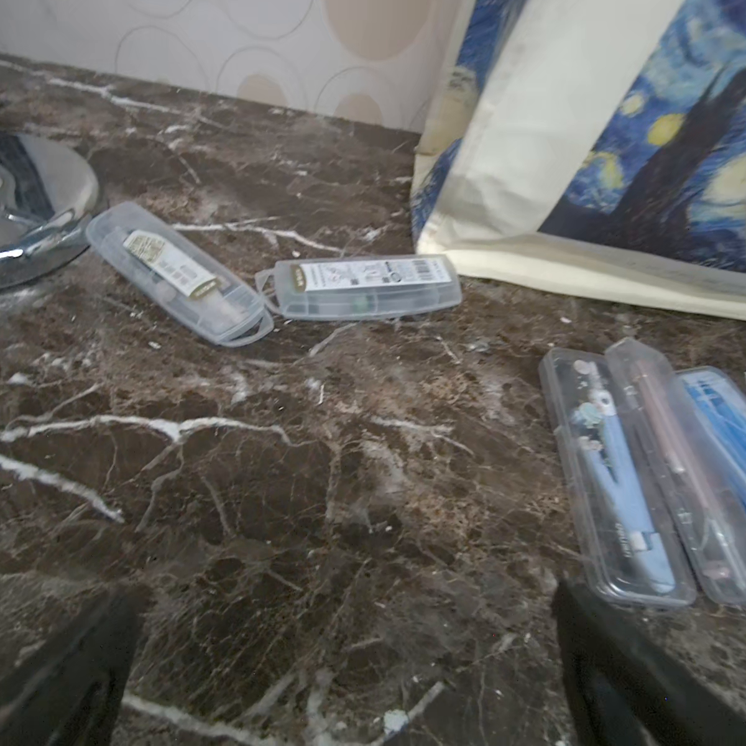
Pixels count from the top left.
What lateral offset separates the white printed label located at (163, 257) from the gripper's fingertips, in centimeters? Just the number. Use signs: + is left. +11.4
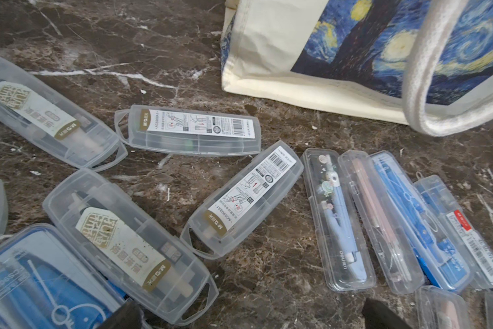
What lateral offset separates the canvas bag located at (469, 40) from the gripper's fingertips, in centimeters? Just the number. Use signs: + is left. -20.1
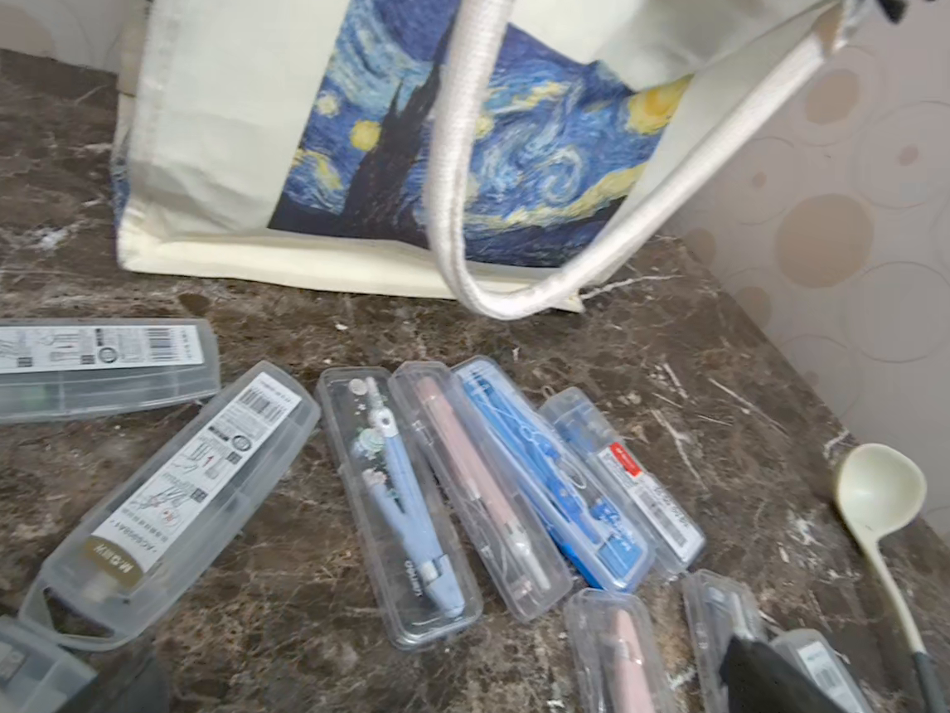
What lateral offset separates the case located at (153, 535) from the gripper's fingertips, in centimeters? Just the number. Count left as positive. +10.9
